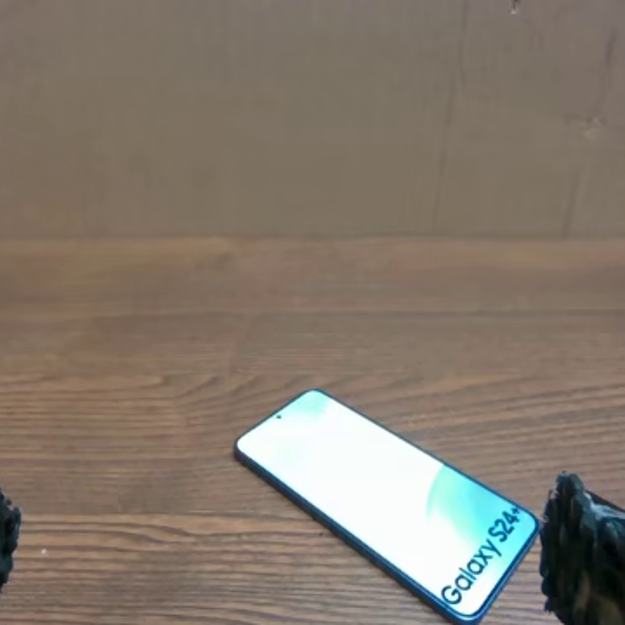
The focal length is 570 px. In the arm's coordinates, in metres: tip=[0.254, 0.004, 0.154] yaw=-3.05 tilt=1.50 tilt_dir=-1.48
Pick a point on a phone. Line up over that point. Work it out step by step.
Phone: pixel (393, 500)
Going straight down, the gripper lands: below the picture
Gap right in the picture: about 0.060 m
Gap up in the picture: about 0.142 m
Picture right, in the arm's axes = (cos(yaw), sin(yaw)) = (cos(-3.05), sin(-3.05)) = (-0.996, -0.091)
Picture up, in the arm's axes = (-sin(yaw), cos(yaw)) = (0.091, -0.996)
Move = gap right * picture right + gap up * picture up = 0.060 * (-0.996, -0.091) + 0.142 * (0.091, -0.996) = (-0.047, -0.147) m
New position = tip + move = (0.254, 0.004) + (-0.047, -0.147) = (0.207, -0.143) m
Length of the move = sqrt((-0.047)^2 + (-0.147)^2) = 0.154 m
Lined up to begin with (within 0.02 m)? 0.154 >= 0.02, so no
